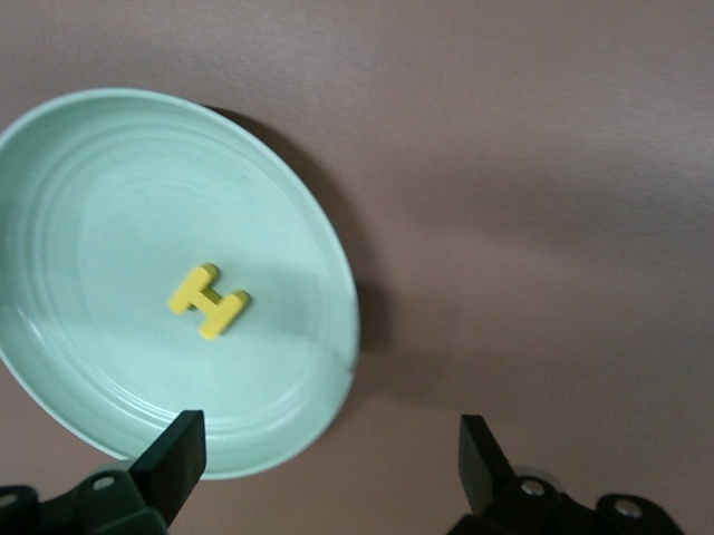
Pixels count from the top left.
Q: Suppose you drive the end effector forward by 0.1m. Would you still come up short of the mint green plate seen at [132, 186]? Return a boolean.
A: false
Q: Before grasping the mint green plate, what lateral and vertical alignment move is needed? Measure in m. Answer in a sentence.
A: In its own frame, the gripper should go toward the mint green plate by 0.102m left and 0.100m up.
